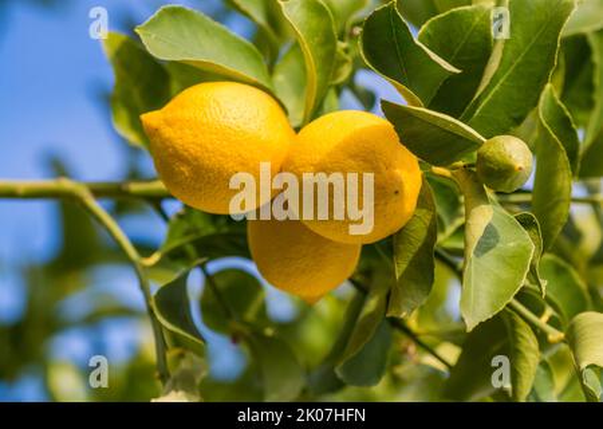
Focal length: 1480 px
[request] Where along the depth axis is the green leaf at pixel 551,176, counting from the camera?
1. 0.218 metres 2. 0.791 metres 3. 0.515 metres 4. 0.335 metres
[reply] 2
[request] What's the distance from my viewpoint to the sunlit leaf at pixel 414,258?
1. 3.087 metres 2. 0.373 metres 3. 1.527 metres 4. 0.755 metres
[reply] 4
[request] Depth to the ripe lemon at pixel 216,141, please.
1. 0.757 metres 2. 0.522 metres
[reply] 1
